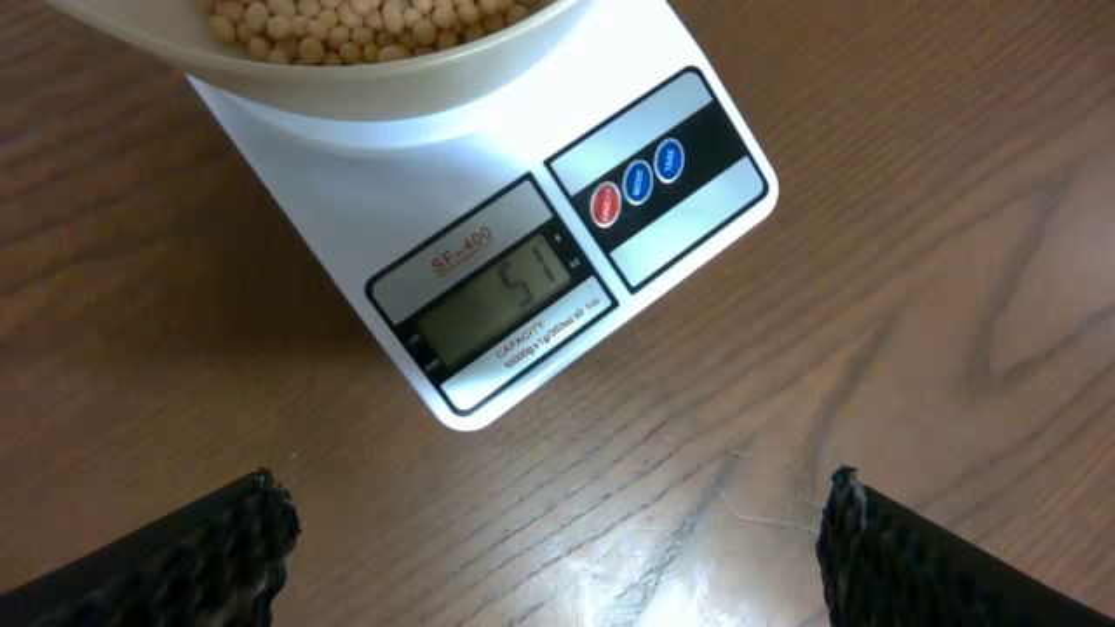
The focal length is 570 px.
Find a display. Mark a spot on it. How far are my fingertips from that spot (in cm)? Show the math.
Where the fingertips would meet: pixel (555, 515), depth ≈ 9.5 cm
Display: pixel (506, 295), depth ≈ 19.3 cm
Forward = object depth − fingertip depth = 19.3 − 9.5 = 9.8 cm
Right of the fingertips ≈ -1.8 cm
Down from the fingertips ≈ -4.0 cm
Straight-line distance = √(forward² + right² + down²) = √(9.8² + (-1.8)² + (-4.0)²) = 10.7 cm
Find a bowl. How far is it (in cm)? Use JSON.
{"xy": [412, 87], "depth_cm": 11.9}
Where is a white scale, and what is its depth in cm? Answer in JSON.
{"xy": [506, 218], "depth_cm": 19.2}
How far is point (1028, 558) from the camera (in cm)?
23.3
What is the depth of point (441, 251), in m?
0.19
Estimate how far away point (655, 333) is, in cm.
21.7
